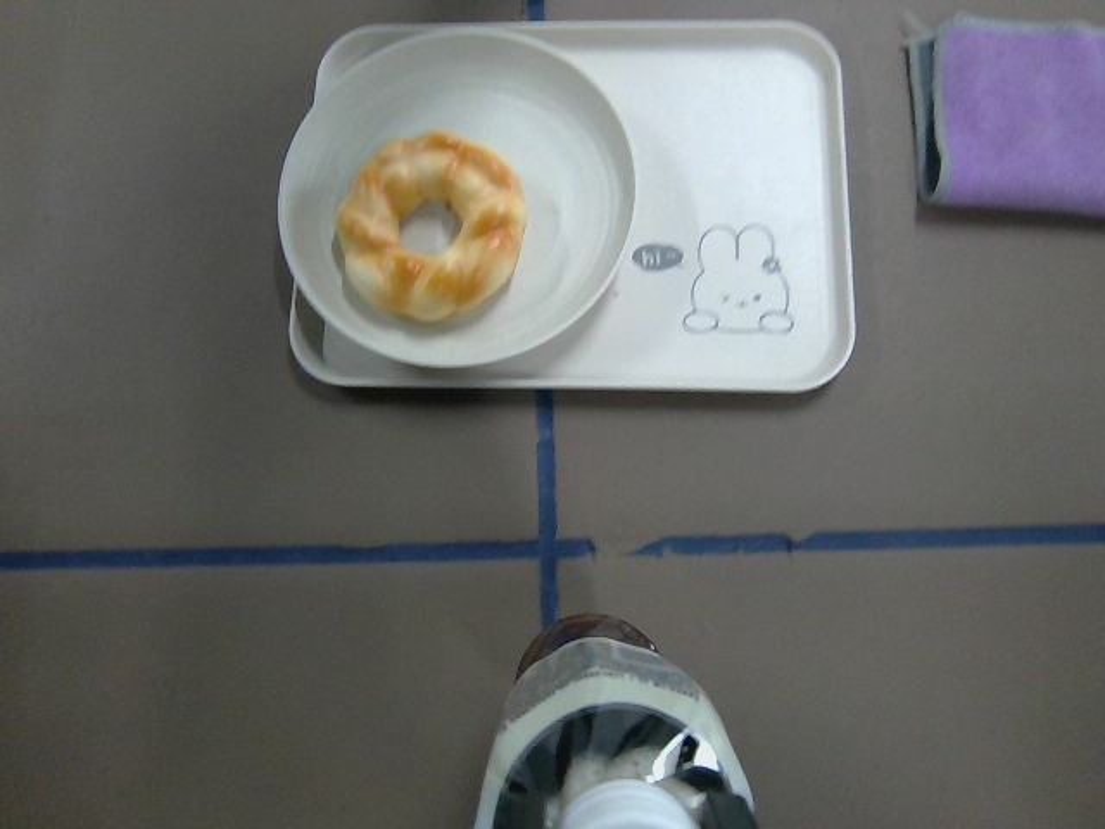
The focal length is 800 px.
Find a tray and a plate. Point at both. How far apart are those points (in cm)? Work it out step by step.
Tray: at (727, 297), depth ≈ 44.7 cm
Plate: at (501, 90), depth ≈ 47.2 cm
Difference across the image ≈ 18.0 cm
Depth difference = 47.2 − 44.7 = 2.5 cm
Distance = √(difference across the image² + depth difference²) = √(18.0² + 2.5²) = 18.2 cm
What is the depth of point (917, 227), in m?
0.452
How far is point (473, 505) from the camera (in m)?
0.429
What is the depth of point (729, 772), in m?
0.203
